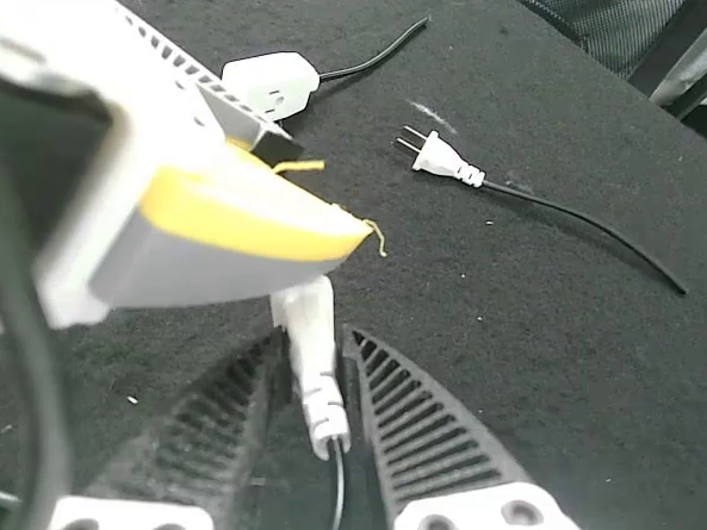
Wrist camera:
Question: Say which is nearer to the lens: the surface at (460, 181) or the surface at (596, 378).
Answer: The surface at (596, 378) is the nearer one.

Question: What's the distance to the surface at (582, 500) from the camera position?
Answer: Approximately 22.0 centimeters.

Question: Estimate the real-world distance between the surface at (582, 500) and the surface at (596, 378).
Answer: About 5.9 centimeters, straight-line.

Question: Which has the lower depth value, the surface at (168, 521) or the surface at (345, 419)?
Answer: Should be the surface at (168, 521).

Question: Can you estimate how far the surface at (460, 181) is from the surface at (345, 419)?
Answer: About 21.6 centimeters.

